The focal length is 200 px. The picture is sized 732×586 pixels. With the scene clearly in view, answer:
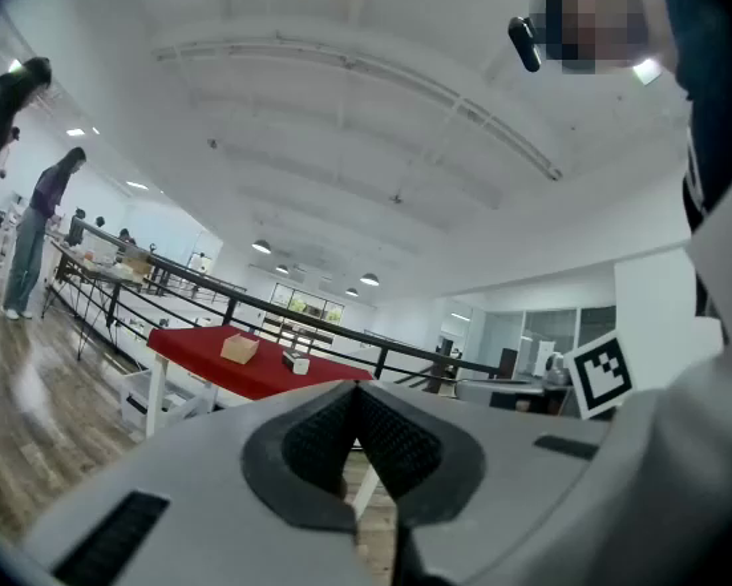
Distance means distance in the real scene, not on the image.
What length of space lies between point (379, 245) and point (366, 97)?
159.82 inches

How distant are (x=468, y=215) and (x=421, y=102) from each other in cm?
239.3

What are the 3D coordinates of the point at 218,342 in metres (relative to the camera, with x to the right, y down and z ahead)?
(-0.804, 0.283, 0.930)

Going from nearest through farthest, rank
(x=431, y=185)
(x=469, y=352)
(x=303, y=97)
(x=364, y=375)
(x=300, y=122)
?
(x=364, y=375), (x=303, y=97), (x=300, y=122), (x=431, y=185), (x=469, y=352)

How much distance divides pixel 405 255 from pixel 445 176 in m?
3.125

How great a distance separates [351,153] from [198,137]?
3.314m

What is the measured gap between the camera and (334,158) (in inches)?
127.16

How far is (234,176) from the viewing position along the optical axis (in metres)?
4.134

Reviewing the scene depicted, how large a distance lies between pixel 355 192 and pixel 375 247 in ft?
7.611

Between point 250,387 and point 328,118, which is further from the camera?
point 328,118

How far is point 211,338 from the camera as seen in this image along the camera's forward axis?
0.945 m

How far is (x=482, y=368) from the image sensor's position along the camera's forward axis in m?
2.132

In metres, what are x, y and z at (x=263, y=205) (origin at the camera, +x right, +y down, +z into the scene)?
(-3.085, -2.638, 5.255)

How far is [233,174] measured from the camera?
4.088m

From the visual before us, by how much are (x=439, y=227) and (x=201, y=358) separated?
468.1 centimetres

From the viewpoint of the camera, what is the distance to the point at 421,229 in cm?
455.9

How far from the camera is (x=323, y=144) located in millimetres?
2933

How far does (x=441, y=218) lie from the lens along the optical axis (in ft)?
13.074

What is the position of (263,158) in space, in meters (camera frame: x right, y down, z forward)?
(-2.208, -2.910, 3.478)

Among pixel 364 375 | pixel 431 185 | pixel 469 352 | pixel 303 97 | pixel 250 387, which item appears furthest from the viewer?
pixel 469 352

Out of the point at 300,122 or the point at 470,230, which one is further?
the point at 470,230

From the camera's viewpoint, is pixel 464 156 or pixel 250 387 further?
pixel 464 156

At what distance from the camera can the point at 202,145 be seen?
9.295ft
